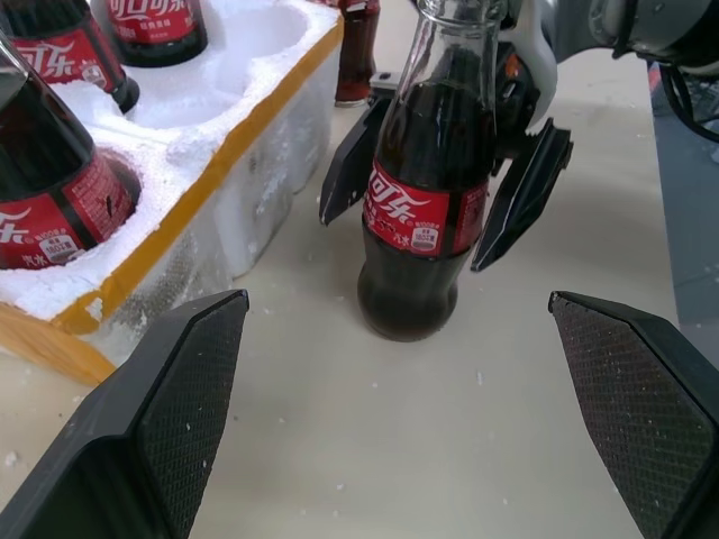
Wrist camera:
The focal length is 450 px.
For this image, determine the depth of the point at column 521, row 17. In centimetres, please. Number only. 18.3
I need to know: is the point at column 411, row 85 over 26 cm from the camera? no
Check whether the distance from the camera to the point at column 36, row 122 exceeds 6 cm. yes
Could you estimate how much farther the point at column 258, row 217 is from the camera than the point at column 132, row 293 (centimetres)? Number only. 9.3
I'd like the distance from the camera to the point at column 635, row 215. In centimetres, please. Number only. 31.9
